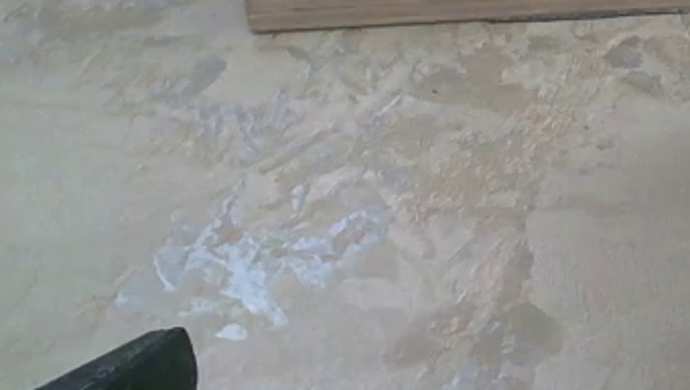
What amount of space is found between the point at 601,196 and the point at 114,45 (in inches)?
6.69

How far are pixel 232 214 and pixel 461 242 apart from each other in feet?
0.227

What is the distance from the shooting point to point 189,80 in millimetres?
300

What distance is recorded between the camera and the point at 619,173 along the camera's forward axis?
0.853 feet

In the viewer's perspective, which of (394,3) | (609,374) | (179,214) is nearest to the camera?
(609,374)

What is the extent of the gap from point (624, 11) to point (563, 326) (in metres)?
0.118

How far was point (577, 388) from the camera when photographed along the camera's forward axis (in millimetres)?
226

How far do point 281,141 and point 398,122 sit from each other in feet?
0.122

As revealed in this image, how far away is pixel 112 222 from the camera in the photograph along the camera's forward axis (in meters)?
0.274

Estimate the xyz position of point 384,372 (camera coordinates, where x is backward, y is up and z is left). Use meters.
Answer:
(-0.238, -0.048, -0.011)

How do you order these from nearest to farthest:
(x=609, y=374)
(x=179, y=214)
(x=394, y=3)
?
(x=609, y=374)
(x=179, y=214)
(x=394, y=3)

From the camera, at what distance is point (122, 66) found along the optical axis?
1.003ft

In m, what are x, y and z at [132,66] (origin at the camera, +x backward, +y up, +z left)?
(-0.305, 0.042, 0.068)

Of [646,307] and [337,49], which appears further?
[337,49]

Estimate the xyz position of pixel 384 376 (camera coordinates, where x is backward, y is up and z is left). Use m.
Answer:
(-0.237, -0.049, -0.011)

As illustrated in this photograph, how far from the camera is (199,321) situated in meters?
0.254

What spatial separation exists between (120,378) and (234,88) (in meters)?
0.180

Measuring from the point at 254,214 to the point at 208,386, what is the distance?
0.054 m

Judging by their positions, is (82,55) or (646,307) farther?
(82,55)

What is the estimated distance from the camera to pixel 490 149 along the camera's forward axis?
271 mm

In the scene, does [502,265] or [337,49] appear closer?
[502,265]

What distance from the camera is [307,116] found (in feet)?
0.938

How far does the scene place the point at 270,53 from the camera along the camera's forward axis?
0.988 feet
